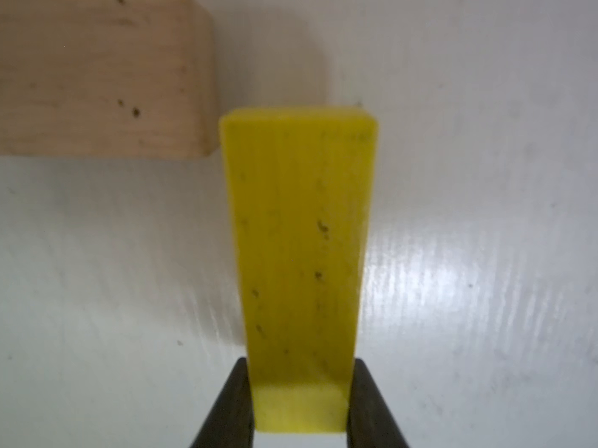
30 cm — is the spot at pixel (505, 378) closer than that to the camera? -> yes
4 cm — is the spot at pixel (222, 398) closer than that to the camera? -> no
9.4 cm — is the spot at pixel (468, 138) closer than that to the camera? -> yes
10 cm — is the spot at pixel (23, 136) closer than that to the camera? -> yes
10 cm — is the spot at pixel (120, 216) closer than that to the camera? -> yes
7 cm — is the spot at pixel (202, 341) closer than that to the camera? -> no
